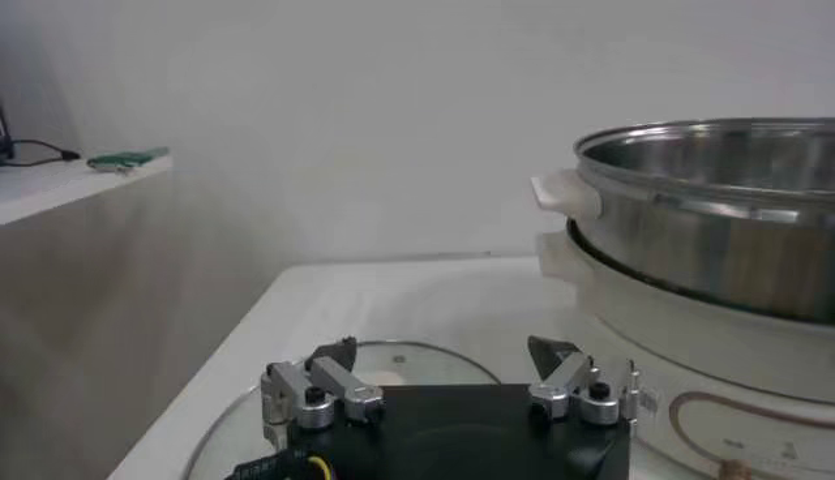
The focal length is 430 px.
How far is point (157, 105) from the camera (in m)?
0.651
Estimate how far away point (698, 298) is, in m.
0.256
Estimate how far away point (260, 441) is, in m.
0.379
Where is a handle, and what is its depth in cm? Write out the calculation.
Location: (566, 196)
Opposite edges: (534, 194), (598, 194)
Span in the image = 598 − 534 = 64 px
True span ≈ 4.8 cm
Distance from the camera = focal length × true span / span in the image = 430 × 4.8 / 64 = 32.2 cm
